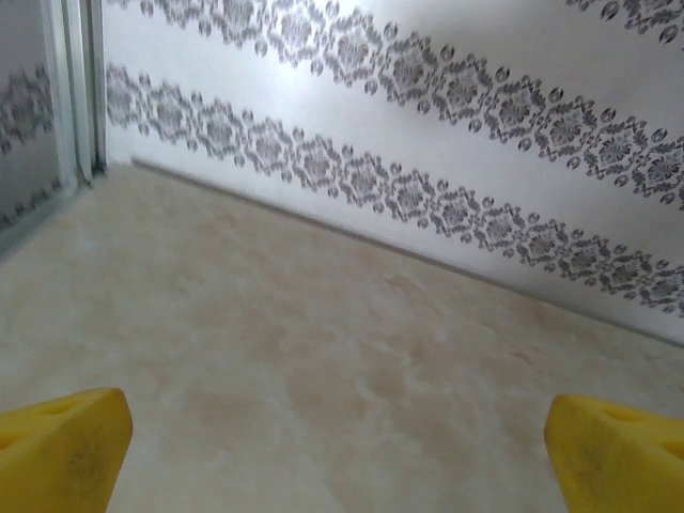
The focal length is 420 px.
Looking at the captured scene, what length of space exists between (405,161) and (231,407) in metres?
0.321

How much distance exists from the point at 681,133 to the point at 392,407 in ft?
1.318

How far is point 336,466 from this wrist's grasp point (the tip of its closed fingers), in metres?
0.250

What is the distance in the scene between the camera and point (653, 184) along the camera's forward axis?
460mm

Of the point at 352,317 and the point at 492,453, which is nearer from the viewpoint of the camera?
the point at 492,453

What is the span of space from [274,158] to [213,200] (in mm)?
90

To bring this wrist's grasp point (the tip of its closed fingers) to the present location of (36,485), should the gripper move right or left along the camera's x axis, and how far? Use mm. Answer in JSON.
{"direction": "left", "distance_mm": 49}

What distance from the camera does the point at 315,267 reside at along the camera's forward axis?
47.3 centimetres

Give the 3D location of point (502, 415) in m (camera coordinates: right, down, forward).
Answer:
(0.159, 0.147, 0.396)

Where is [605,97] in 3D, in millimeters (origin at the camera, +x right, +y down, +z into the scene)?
(269, -162, 414)

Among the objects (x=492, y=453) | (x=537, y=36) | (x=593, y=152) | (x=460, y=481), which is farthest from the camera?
(x=593, y=152)

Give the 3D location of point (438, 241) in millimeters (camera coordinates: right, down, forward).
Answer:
(133, -24, 539)

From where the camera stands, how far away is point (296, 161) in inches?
19.70

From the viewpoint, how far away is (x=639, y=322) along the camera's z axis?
0.574 meters

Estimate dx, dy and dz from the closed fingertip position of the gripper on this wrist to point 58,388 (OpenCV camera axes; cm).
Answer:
(-19.7, 5.7, 20.1)

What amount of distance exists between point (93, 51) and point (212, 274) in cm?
27.1

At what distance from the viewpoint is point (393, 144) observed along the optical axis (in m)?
0.473

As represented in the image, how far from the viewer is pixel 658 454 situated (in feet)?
0.212

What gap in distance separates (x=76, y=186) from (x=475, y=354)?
497 mm

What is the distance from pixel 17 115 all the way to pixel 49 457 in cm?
46.4

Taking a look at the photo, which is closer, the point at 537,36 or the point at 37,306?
the point at 37,306

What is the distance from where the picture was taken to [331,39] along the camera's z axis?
41.6 cm

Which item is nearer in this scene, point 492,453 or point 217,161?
point 492,453

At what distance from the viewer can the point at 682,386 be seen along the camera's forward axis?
1.676 feet

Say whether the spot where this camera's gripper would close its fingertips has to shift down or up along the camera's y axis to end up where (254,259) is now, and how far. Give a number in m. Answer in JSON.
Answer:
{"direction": "up", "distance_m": 0.035}

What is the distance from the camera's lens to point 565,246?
521 mm

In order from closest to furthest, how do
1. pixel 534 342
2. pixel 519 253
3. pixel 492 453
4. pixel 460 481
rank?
pixel 460 481
pixel 492 453
pixel 534 342
pixel 519 253
